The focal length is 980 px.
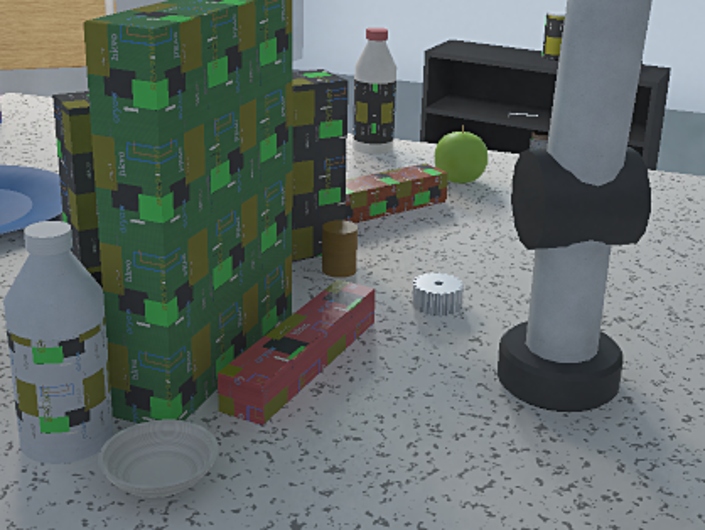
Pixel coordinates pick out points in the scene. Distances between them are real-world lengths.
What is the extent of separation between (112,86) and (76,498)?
0.28m

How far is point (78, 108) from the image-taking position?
86.5 centimetres

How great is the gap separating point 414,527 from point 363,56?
828mm

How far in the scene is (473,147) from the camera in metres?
1.24

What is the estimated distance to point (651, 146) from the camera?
247.9 cm

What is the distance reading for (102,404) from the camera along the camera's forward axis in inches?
28.30

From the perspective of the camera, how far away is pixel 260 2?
0.75m

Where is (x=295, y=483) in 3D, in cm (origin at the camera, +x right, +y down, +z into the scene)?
(-3.9, 15.2, 69.8)

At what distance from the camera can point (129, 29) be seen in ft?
2.08

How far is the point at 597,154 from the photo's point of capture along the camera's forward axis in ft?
2.33

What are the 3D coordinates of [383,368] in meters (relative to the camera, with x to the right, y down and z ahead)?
(0.027, 0.088, 0.843)

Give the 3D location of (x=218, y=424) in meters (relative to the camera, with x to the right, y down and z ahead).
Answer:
(-0.102, 0.121, 0.763)

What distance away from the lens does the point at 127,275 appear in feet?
2.33

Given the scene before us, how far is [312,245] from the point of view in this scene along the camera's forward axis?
1043 millimetres
